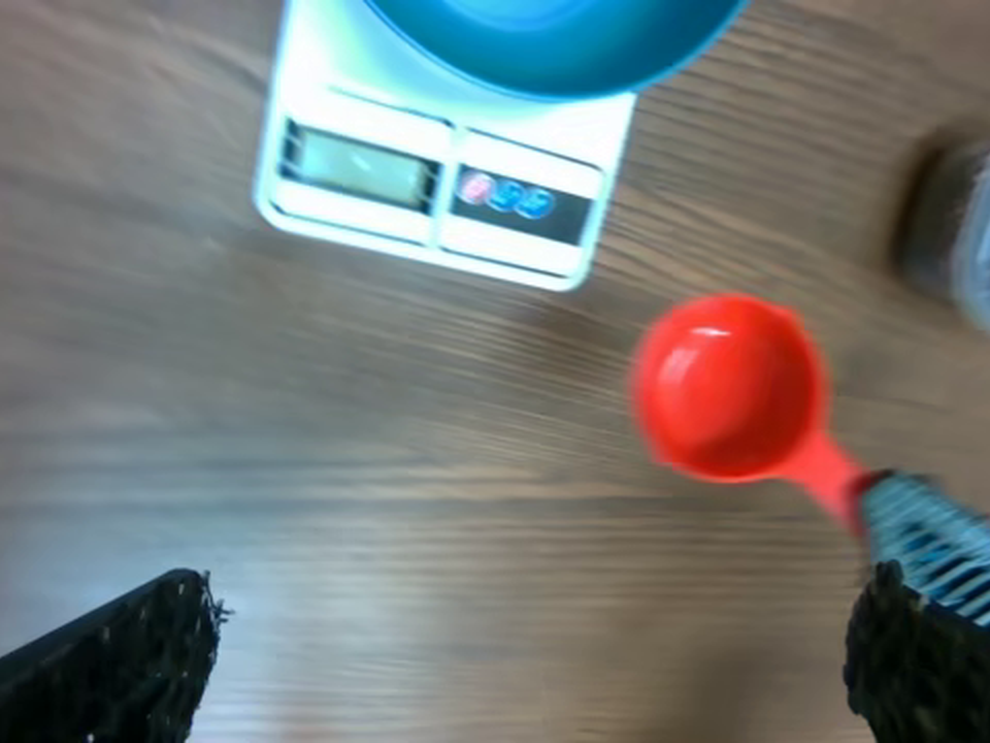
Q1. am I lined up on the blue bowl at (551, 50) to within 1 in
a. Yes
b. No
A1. b

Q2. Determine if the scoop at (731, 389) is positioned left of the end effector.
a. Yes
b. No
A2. b

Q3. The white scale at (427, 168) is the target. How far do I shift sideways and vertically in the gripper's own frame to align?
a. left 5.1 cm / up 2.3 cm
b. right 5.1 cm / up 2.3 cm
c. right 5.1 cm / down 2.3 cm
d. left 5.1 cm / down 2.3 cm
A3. a

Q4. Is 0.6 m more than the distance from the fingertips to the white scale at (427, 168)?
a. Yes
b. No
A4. a

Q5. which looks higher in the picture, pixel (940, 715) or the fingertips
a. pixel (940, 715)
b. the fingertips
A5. b

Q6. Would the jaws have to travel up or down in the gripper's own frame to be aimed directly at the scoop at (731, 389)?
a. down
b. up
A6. a

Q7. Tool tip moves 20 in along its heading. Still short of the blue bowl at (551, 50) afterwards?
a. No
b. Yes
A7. a

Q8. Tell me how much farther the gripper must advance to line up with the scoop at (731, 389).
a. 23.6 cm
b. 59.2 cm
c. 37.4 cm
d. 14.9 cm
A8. d

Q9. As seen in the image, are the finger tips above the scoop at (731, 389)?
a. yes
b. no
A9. b

